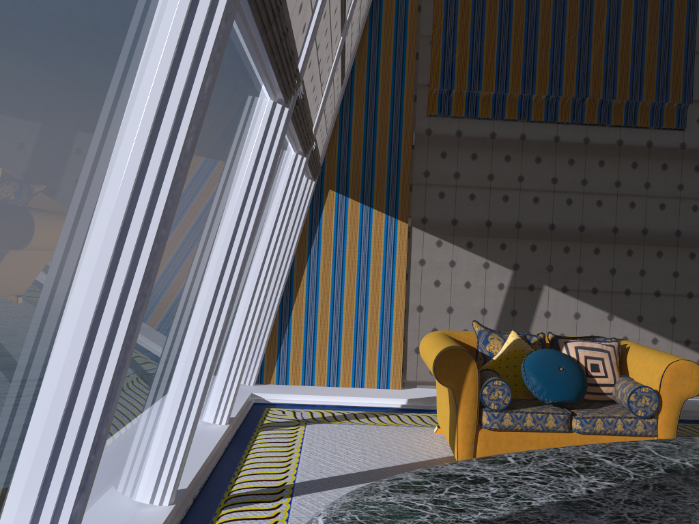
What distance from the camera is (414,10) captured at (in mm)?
6104

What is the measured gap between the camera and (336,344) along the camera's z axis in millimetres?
6135

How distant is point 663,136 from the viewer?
624 centimetres

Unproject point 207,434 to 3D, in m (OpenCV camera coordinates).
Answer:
(-1.11, 1.19, 4.33)

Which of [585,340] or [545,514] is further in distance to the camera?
[585,340]

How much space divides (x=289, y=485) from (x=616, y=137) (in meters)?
4.79

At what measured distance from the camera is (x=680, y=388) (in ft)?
13.3

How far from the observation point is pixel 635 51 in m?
6.06

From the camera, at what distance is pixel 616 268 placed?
6.25 meters

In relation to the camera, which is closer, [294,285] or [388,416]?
[388,416]

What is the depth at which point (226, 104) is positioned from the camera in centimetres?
2240

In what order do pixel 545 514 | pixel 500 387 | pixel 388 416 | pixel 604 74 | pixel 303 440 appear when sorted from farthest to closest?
pixel 604 74
pixel 388 416
pixel 303 440
pixel 500 387
pixel 545 514

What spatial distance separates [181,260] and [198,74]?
2095 cm

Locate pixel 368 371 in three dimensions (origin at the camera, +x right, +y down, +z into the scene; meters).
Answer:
(0.06, 1.05, 6.15)

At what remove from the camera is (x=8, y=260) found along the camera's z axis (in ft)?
65.1

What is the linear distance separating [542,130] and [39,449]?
5.68 meters

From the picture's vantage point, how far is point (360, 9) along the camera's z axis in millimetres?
5461

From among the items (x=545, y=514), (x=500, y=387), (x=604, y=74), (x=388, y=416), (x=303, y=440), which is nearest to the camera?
(x=545, y=514)

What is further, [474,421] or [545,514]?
[474,421]

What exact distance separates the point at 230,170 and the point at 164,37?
59.8 feet

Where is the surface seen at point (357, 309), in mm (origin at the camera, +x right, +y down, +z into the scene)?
(-52, 415, 6134)

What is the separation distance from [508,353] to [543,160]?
2597mm

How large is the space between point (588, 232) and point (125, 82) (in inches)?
792
